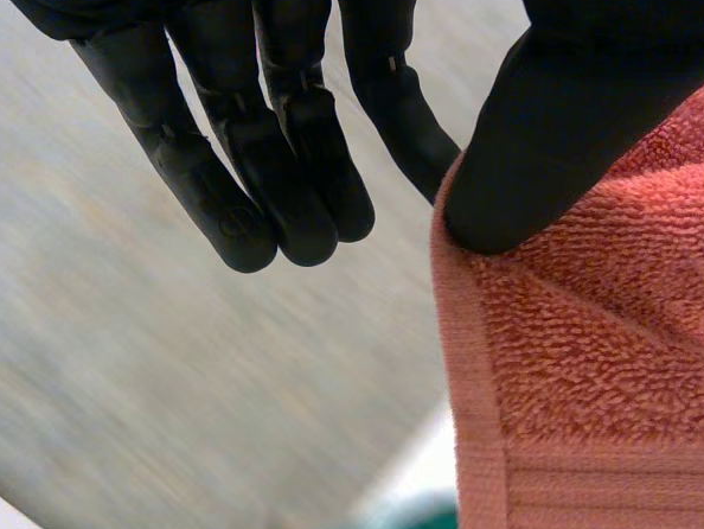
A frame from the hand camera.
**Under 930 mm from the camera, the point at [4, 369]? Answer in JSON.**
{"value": true}

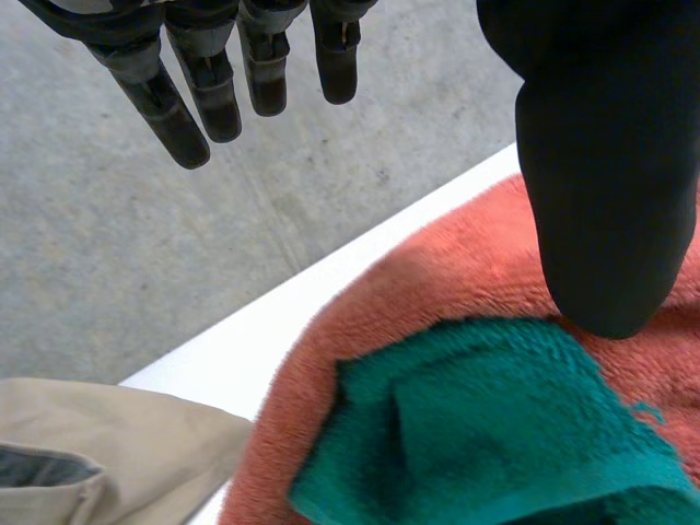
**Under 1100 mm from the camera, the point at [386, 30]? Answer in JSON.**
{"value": true}

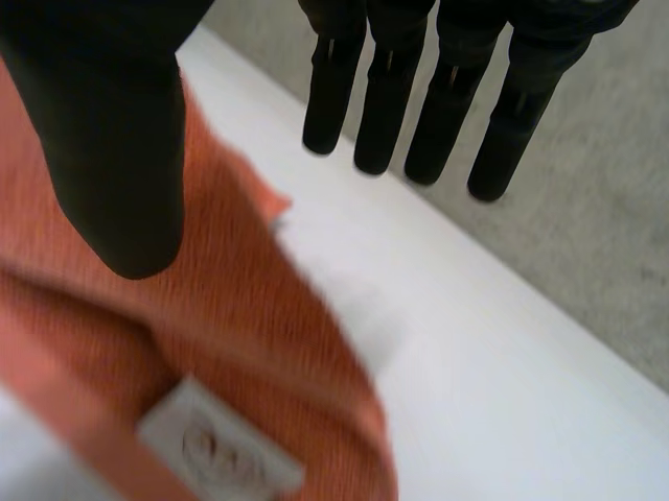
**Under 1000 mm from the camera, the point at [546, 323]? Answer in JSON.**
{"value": true}

